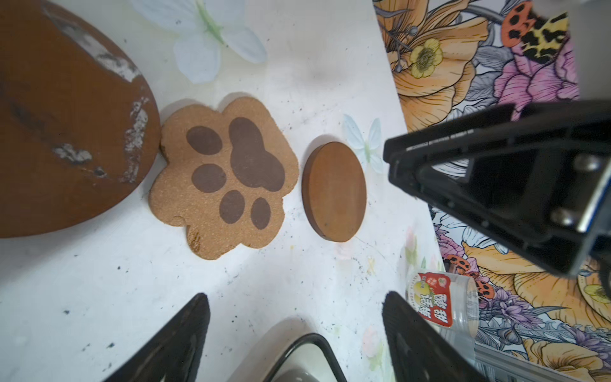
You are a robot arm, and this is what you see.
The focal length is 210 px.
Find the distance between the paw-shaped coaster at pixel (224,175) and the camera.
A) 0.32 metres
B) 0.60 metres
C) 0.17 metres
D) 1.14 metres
C
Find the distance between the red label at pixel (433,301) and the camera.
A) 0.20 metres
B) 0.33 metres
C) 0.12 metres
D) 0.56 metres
B
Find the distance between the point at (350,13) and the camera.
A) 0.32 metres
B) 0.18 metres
A
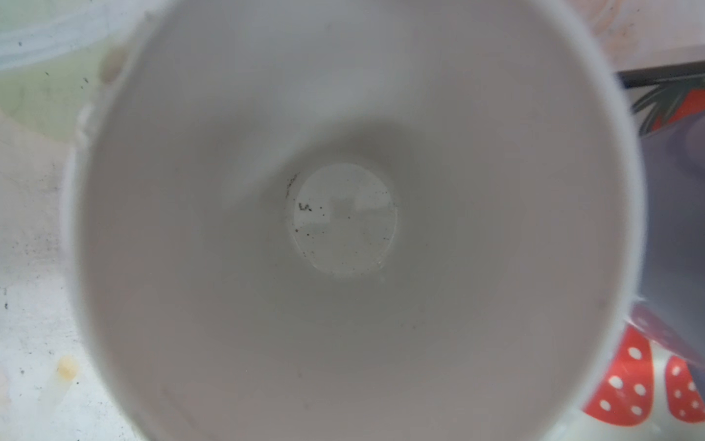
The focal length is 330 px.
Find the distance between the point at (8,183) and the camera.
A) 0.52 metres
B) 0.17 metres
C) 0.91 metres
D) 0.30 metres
B
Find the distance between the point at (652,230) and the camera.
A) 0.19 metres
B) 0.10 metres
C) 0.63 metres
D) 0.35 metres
B
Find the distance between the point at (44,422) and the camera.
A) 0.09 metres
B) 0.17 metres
B
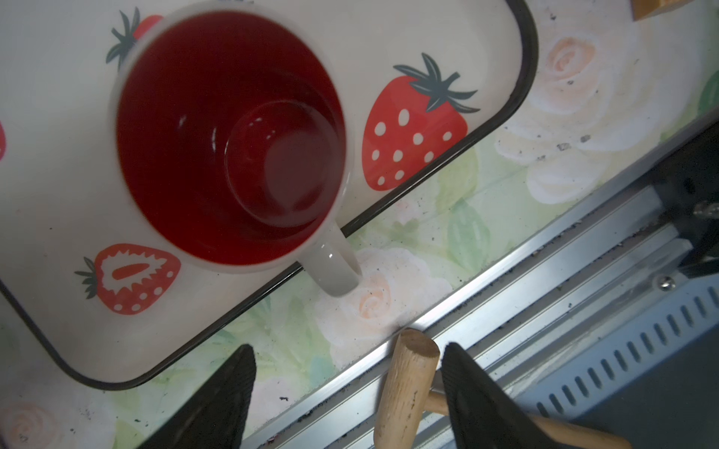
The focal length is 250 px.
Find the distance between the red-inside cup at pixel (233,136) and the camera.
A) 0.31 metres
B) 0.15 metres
B
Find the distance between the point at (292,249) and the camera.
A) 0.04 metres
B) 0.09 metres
B
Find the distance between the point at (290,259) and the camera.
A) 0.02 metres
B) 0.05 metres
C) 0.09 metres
C
